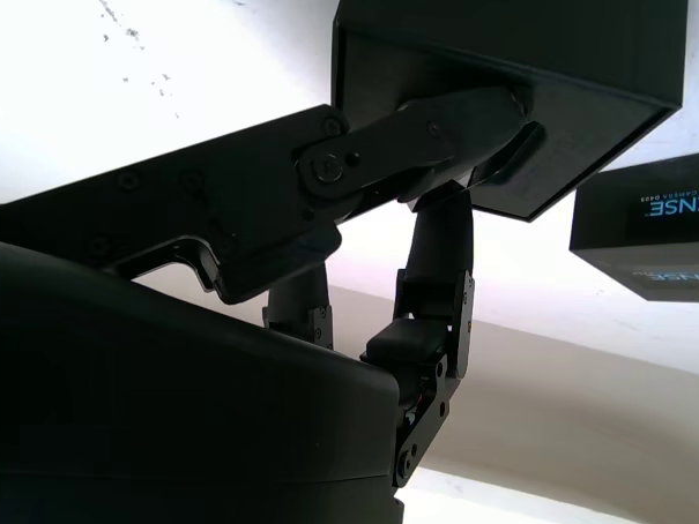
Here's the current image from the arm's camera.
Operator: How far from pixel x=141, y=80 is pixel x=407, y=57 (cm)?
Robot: 16.7
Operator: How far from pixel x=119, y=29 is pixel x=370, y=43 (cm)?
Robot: 13.5
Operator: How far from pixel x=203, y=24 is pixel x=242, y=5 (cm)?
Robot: 2.3
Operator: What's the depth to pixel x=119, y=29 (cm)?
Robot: 19.1
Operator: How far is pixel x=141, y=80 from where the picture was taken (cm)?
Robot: 22.7
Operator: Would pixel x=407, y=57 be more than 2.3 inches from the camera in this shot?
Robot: yes
